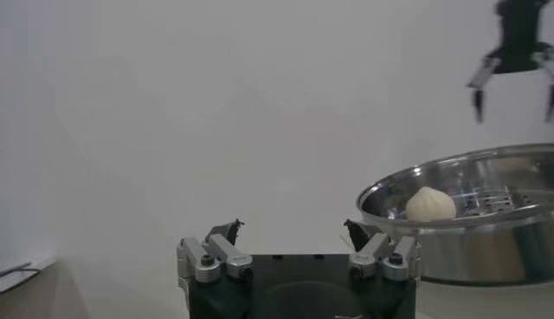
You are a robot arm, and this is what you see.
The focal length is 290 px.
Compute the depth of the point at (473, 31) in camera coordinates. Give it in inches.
26.7
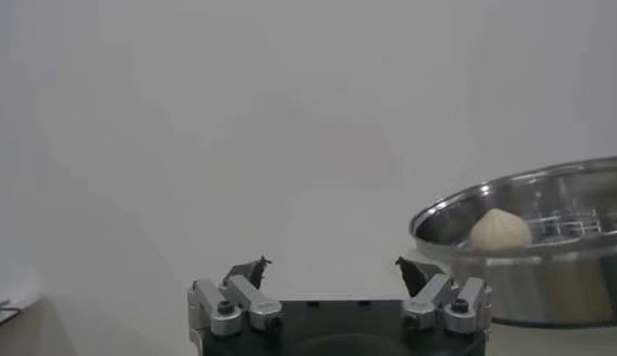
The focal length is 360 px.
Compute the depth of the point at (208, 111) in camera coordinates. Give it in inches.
25.3
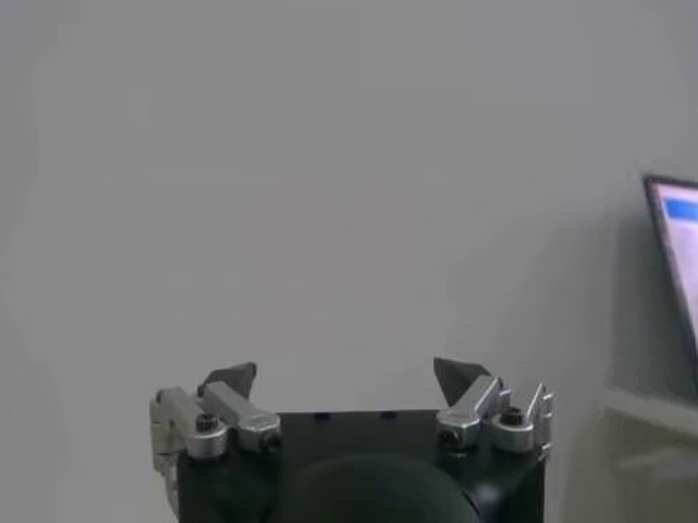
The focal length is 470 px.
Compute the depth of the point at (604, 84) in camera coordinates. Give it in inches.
22.2
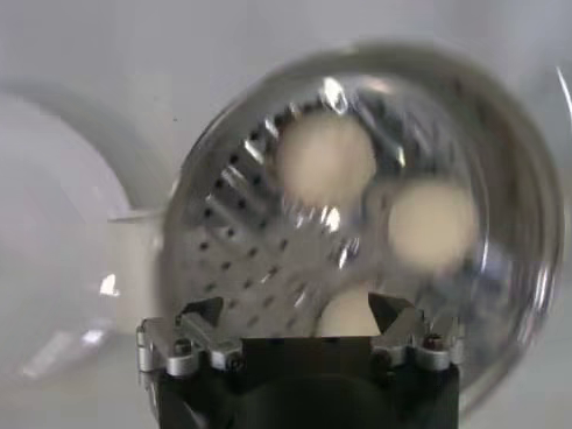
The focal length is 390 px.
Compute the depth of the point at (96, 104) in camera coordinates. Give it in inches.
16.1
